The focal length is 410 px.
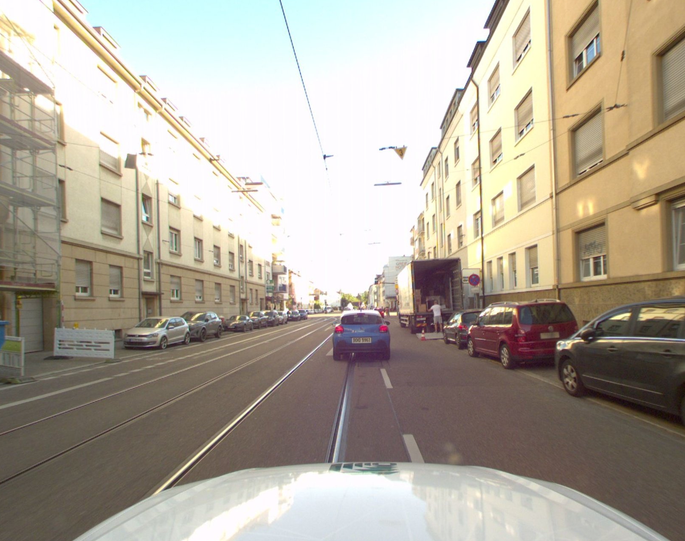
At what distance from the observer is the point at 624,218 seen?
449 inches

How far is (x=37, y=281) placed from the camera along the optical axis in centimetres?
1512

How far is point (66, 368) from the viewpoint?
12461 millimetres

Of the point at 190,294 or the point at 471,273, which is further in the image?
the point at 190,294

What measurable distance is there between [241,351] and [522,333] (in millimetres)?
10371

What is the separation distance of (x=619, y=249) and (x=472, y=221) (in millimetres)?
15803

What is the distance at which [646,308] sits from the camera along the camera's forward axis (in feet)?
17.0

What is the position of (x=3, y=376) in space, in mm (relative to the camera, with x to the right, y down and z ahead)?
(-8929, 2777, 10991)

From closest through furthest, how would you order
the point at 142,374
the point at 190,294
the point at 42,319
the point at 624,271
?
the point at 142,374 < the point at 624,271 < the point at 42,319 < the point at 190,294

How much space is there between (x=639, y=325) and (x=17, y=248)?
18896 mm

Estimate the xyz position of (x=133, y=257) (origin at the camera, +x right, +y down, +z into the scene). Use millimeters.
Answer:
(-11580, -641, 23493)

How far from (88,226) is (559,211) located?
20340 millimetres

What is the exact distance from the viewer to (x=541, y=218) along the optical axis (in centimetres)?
1663

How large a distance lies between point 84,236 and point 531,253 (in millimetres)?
20242

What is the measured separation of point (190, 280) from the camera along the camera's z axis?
101 ft

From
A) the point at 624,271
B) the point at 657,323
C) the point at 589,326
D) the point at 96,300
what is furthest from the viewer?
the point at 96,300

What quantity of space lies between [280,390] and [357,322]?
4.23 metres

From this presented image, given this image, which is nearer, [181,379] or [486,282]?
[181,379]

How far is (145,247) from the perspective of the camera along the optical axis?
2487 cm

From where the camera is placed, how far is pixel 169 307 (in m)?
27.3

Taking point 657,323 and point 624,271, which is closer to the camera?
point 657,323

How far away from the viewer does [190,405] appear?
6.60m

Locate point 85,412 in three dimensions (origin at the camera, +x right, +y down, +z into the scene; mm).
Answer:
(-4011, 2201, 6406)
